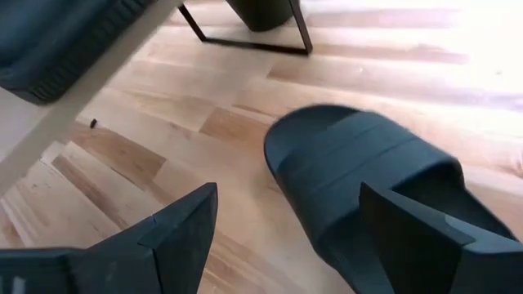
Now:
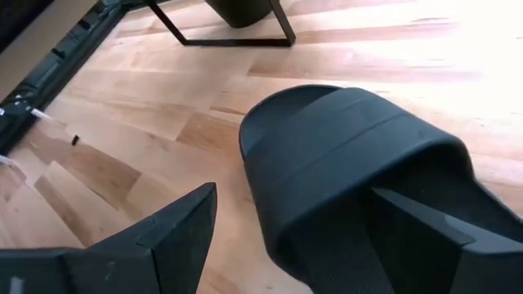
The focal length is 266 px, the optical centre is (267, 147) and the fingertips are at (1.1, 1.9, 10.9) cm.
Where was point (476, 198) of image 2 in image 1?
[468, 203]
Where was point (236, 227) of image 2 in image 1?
[258, 210]
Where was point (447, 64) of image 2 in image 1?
[443, 87]
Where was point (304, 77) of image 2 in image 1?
[320, 86]
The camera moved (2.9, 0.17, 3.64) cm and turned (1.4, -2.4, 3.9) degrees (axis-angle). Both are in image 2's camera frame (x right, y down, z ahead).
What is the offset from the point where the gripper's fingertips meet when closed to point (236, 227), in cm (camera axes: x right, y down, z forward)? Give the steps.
Same point in image 1: (258, 210)
Lens distortion: small
Without the rotation = (258, 210) rotated by (-1.4, 2.4, -3.9) degrees = (274, 217)
Shift in x = 274 - 236 = 38 px
Pixels from centre = 274 - 267 = 7 px
Depth = (focal length · move right - pixels from centre · move ahead) / shift = (266 · 2.9 - 7 · 3.64) / 38 = (771.4 - 25.48) / 38 = 745.92 / 38 = 19.6 cm
Right of the camera = (x - centre x) · depth / focal length = (236 - 267) · 19.6 / 266 = -2.3 cm
Down from the camera = (y - centre y) · depth / focal length = (227 - 147) · 19.6 / 266 = 5.9 cm
From the fingertips = (right, down, depth) - fingertips = (-2.3, 5.9, 19.6) - (1.1, 1.9, 10.9) = (-3.4, 4.0, 8.7) cm
Between the fingers? no
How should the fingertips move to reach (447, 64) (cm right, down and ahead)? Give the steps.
Same point in image 1: (443, 87)
Lens distortion: small
Without the rotation = (443, 87) rotated by (-1.4, 2.4, -3.9) degrees = (454, 80)
Shift in y = 80 - 64 = 16 px
Pixels from centre = 80 - 147 = -67 px
Depth = (focal length · move down - pixels from centre · move ahead) / shift = (266 · 0.17 - (-67) · 3.64) / 16 = (45.22 - (-243.88)) / 16 = 289.1 / 16 = 18.1 cm
Right of the camera ≈ 12.4 cm
Down from the camera ≈ -5.8 cm
From the fingertips = (right, down, depth) - fingertips = (12.4, -5.8, 18.1) - (1.1, 1.9, 10.9) = (11.3, -7.7, 7.2) cm
Between the fingers? no
